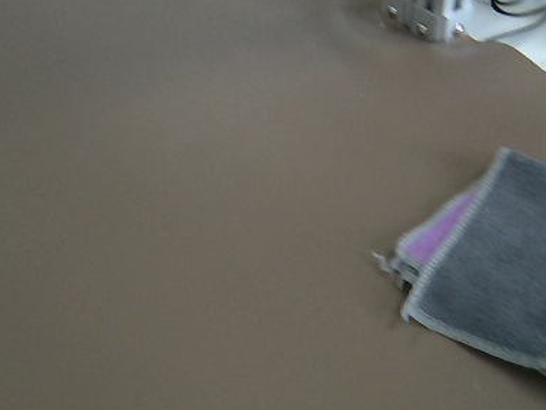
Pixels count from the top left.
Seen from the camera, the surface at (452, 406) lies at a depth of 0.31m.
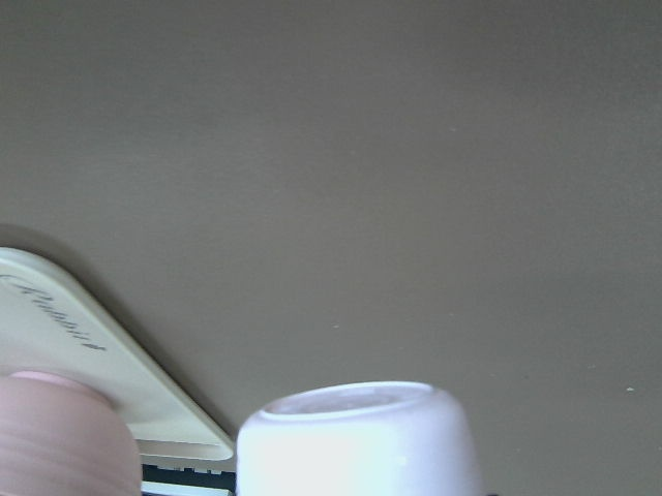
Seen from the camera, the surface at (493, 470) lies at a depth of 0.42m.
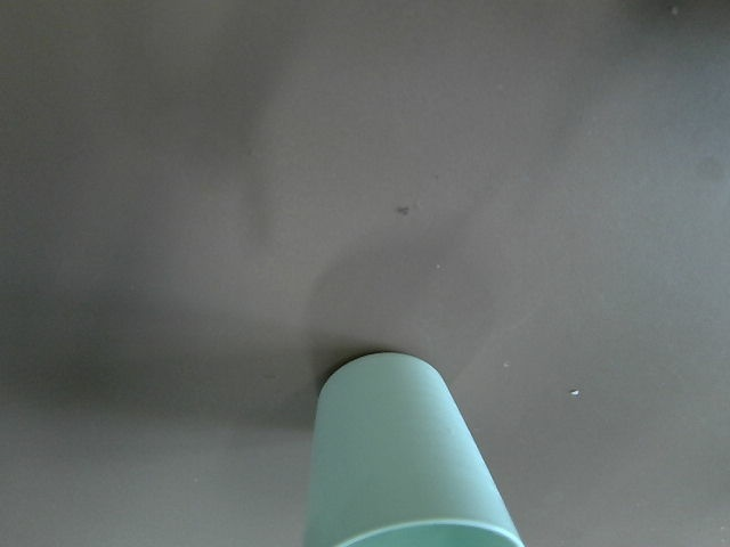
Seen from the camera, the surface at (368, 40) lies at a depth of 0.15m.
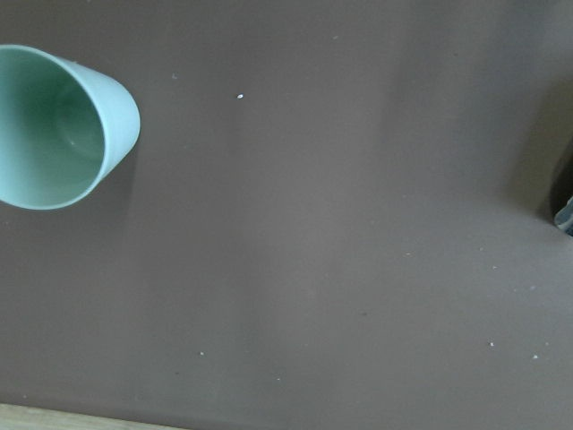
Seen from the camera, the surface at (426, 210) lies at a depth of 0.30m.
